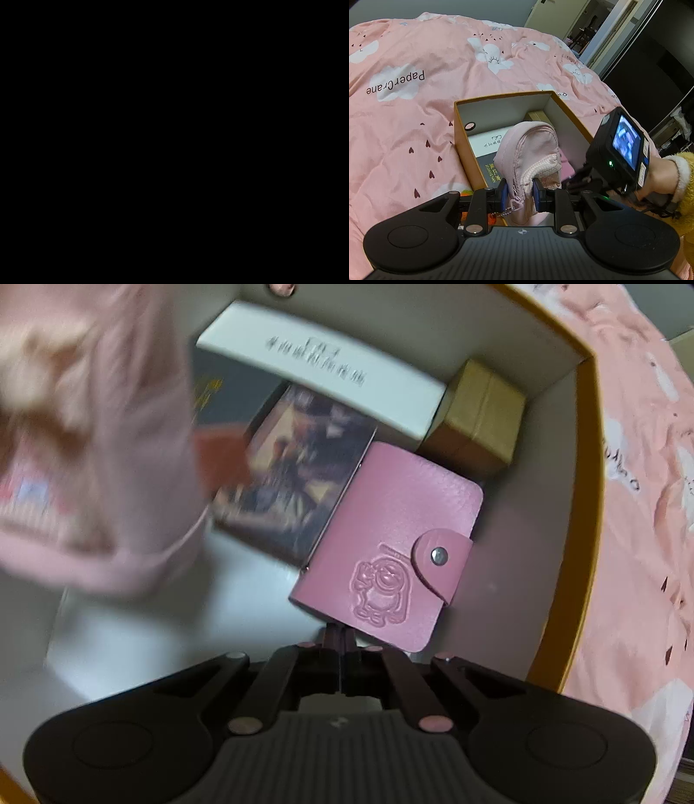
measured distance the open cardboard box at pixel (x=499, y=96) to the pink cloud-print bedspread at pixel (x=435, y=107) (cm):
16.0
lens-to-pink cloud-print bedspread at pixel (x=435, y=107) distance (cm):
30.3
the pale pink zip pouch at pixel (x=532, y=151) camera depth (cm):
13.9
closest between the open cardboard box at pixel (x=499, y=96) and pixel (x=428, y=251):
pixel (x=428, y=251)
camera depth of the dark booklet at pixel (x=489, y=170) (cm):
25.9
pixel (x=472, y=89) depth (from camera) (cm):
34.0
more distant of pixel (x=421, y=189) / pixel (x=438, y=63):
pixel (x=438, y=63)
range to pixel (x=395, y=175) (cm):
19.5
